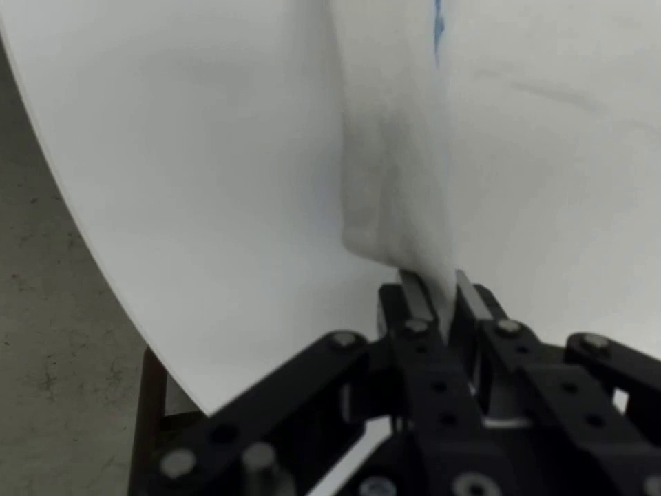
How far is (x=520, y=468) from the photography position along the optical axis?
8.6 cm

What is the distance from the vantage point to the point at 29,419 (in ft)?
3.526

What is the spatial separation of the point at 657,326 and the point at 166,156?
0.294 metres

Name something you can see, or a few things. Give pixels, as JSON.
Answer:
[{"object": "cloth", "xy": [388, 145]}]

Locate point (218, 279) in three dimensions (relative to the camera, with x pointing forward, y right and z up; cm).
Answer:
(24.9, -5.5, -1.5)

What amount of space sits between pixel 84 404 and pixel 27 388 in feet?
0.370

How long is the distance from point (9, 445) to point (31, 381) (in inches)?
6.65

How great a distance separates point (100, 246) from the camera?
232 millimetres

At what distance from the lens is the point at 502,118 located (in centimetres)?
24.9

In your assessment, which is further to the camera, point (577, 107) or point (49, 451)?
point (49, 451)

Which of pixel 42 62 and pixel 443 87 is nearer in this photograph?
pixel 42 62

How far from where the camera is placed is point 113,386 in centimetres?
108.8

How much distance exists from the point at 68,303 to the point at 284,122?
3.072ft

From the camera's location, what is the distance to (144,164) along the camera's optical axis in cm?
22.3

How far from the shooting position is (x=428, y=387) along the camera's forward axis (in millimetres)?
99

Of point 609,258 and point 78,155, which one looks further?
point 609,258

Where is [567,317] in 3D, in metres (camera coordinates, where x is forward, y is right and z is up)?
(0.290, 0.137, -0.040)

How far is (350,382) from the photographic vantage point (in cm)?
11.6
